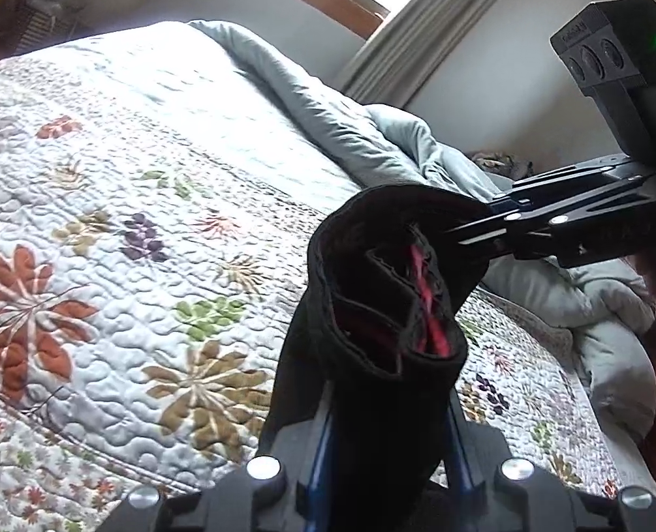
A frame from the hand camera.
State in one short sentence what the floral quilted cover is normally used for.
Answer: It is used to cover a bed and keep people warm.
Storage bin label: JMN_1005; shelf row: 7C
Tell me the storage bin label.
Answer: JMN_1005
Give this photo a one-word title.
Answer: Bedroom
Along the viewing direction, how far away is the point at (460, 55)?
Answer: About 1.850 m from the camera.
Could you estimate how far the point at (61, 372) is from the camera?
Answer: Estimated at 0.288 m.
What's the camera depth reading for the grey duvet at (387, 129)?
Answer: That's 1.448 m.
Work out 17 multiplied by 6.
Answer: 102
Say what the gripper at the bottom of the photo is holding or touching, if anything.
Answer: rolled-up black fabric
